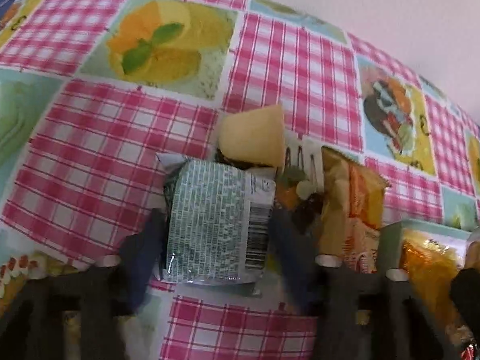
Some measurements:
1. Determine the physical width of the pale yellow snack.
approximately 0.037 m
2. Which of the pale yellow snack and the grey-green snack packet is at the front, depth-wise?
the grey-green snack packet
